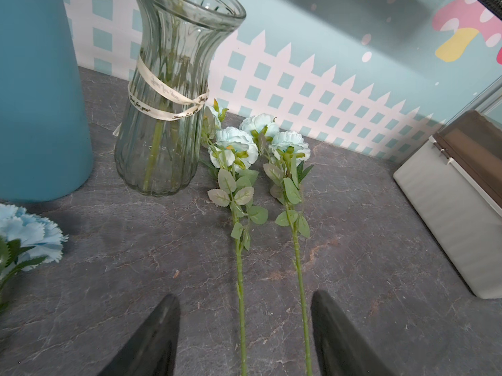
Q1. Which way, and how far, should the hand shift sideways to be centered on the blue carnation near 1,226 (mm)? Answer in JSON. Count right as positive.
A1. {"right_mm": -181}

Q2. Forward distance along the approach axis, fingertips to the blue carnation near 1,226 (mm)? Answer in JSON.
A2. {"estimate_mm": 73}

